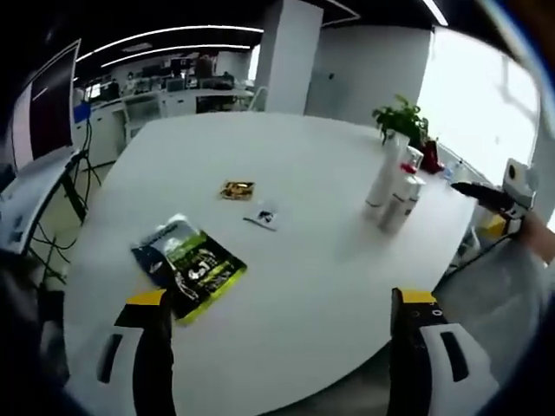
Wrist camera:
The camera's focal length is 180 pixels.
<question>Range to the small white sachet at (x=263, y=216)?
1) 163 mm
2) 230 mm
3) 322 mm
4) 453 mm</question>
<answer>3</answer>
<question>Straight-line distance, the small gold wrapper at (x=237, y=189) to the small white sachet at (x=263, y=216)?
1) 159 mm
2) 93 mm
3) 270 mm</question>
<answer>2</answer>
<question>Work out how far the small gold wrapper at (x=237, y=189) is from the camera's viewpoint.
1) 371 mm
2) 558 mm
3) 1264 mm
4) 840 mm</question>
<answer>1</answer>
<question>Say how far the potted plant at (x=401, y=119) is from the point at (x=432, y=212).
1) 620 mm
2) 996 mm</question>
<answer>1</answer>
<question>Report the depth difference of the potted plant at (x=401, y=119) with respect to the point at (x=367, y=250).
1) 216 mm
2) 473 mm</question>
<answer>2</answer>
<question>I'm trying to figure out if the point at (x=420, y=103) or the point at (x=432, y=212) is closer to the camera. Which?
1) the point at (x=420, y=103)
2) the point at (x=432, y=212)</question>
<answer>2</answer>
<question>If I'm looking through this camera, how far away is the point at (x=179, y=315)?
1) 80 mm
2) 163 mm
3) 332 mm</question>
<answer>2</answer>
